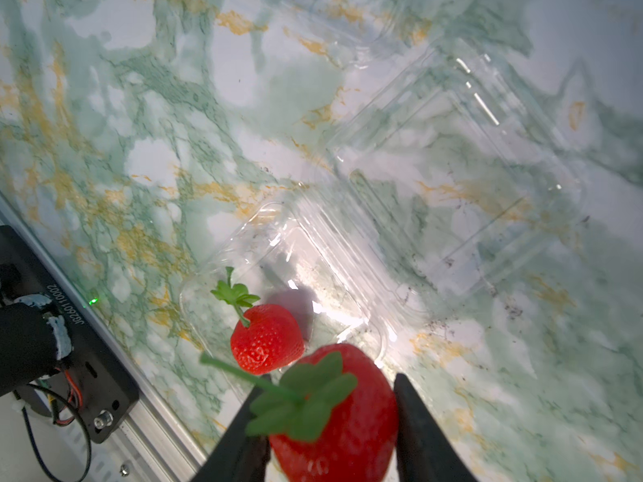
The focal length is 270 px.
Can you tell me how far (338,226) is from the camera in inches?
6.48

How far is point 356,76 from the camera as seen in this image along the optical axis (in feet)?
0.498

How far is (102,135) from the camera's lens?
21.0cm

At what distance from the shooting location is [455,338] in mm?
154

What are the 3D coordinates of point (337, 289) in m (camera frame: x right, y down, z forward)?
(0.011, 0.028, 0.169)

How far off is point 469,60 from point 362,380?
0.151 meters

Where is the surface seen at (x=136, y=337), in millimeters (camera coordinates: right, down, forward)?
(-153, 75, 229)

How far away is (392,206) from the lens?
0.155m

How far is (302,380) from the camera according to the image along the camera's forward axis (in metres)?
0.076

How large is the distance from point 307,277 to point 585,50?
0.175 metres

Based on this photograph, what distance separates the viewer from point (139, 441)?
245mm

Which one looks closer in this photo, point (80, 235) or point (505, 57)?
point (505, 57)

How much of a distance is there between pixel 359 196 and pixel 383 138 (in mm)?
33

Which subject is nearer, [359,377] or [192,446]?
[359,377]

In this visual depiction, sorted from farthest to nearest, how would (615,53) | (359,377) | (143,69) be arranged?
(143,69) → (615,53) → (359,377)

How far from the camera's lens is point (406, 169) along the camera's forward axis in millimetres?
150

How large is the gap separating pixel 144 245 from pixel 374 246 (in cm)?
17.5

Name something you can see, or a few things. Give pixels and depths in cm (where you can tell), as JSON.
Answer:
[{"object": "clear container", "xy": [324, 267]}, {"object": "red strawberry", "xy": [334, 413], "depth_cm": 6.8}]
